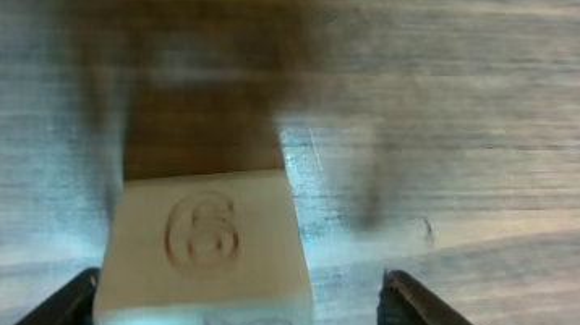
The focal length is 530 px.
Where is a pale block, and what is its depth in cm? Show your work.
Position in the image: (204, 285)
Opposite edges: (97, 288), (307, 284)
Apparent size = sqrt((307 - 97)**2 + (288 - 284)**2) = 210 px
True size ~ 3.1 cm
Distance from the camera = focal length * true size / apparent size = 530 * 3.1 / 210 = 7.8 cm
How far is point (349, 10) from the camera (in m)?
0.08
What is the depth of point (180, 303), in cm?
7.5
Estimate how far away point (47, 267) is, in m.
0.11
